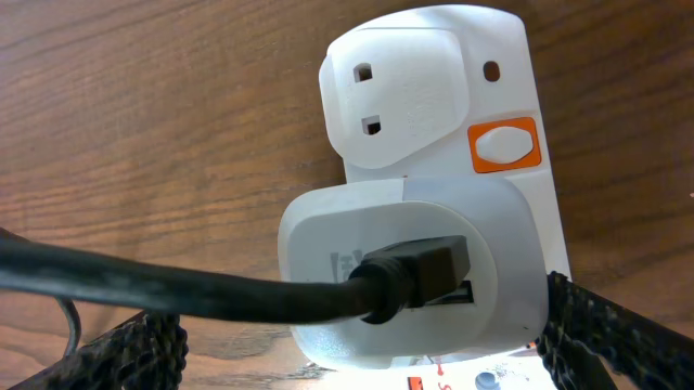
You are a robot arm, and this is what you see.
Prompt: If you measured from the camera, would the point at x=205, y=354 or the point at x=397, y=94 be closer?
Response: the point at x=397, y=94

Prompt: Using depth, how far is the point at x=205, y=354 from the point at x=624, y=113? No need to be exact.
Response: 8 in

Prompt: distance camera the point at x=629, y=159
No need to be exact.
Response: 5 in

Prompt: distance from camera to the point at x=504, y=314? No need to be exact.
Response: 3 in

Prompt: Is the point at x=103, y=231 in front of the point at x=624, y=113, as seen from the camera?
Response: no

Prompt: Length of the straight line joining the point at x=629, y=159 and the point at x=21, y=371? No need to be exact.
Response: 13 in

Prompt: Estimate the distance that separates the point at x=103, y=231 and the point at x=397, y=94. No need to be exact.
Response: 7 in

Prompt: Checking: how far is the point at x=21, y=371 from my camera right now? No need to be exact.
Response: 9 in

